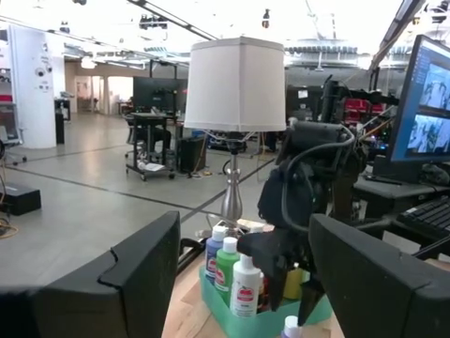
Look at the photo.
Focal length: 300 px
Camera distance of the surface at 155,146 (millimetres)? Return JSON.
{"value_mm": 3959}
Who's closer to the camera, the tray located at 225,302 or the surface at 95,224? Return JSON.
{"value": "tray located at 225,302"}
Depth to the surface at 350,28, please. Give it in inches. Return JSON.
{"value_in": 190.4}
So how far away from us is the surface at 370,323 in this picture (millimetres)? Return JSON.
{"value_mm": 72}
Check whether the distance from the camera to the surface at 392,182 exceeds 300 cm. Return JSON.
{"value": false}
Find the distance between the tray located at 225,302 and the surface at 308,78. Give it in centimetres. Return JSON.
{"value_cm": 524.0}
